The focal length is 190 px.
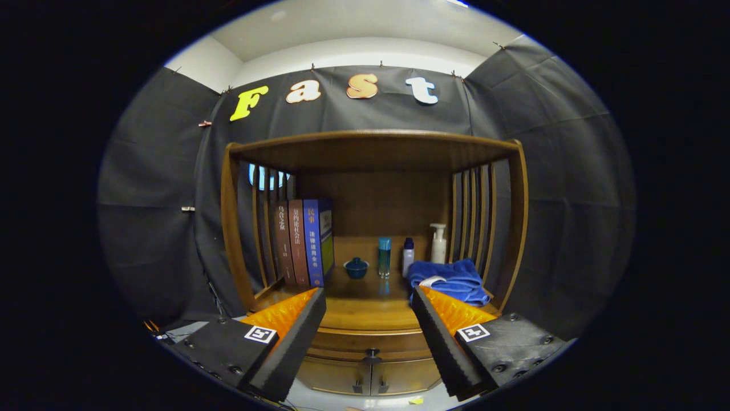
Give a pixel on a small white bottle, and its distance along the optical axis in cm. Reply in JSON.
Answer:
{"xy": [408, 256], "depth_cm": 51.7}

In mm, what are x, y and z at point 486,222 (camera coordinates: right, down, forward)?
(295, 27, 406)

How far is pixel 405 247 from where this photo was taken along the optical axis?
1.742ft

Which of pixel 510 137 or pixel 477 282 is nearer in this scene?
pixel 477 282

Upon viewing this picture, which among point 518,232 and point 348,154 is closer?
point 518,232

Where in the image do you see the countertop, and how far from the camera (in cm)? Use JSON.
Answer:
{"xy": [365, 305], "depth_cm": 36.9}

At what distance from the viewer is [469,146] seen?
27.6 cm

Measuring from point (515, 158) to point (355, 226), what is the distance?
51.9 centimetres

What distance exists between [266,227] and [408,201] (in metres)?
0.444

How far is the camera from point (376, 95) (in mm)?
1054

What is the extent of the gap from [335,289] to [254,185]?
36.0cm

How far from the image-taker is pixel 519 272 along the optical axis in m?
0.696

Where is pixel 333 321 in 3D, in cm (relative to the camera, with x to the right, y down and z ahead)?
(-7.0, 24.3, 30.3)

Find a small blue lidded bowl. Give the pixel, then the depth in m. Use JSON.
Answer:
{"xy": [356, 267], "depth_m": 0.509}

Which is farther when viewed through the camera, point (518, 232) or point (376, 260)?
point (376, 260)

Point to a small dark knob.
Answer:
(372, 356)

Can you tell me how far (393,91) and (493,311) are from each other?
4.840 feet

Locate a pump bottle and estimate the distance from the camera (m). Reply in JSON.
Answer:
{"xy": [438, 244], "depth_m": 0.523}

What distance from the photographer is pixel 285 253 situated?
0.453m

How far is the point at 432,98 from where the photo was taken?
3.542 feet

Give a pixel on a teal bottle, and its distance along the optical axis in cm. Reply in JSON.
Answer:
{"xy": [384, 257], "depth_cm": 52.9}

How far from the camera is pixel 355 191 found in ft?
2.039

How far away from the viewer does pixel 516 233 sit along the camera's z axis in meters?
0.269
